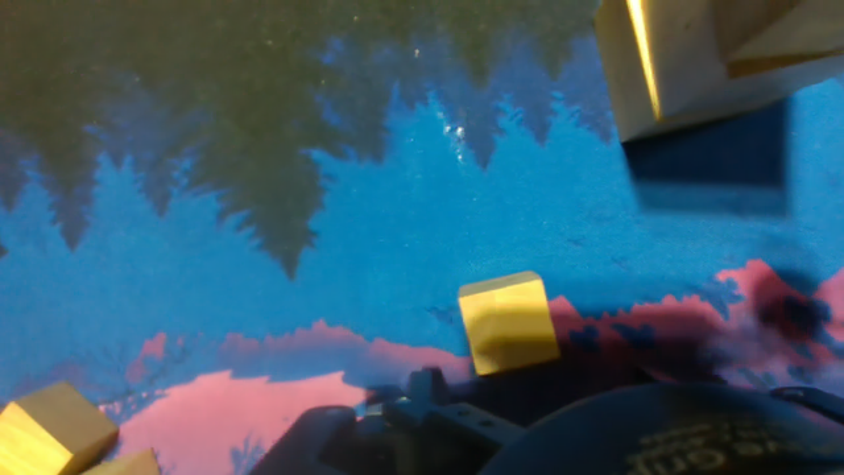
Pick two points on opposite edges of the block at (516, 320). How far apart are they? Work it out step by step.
Actual size ≈ 2.9 cm
Edge pixels: (467, 333), (549, 313)
Size in pixels = √((549 - 467)² + (333 - 313)²) = 84 px
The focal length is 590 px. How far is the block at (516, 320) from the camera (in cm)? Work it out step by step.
Depth = focal length · actual size / size in pixels = 590 · 2.9 / 84 = 20.4 cm
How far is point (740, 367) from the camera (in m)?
0.232
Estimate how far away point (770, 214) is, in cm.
23.1
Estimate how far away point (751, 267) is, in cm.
23.2
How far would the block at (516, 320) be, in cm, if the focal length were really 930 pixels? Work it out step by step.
Depth = focal length · actual size / size in pixels = 930 · 2.9 / 84 = 32.1 cm
